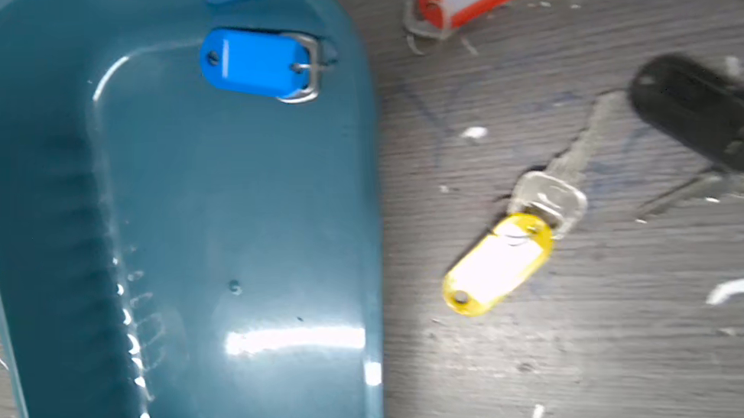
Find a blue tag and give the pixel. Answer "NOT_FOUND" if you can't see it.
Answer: (x=255, y=60)
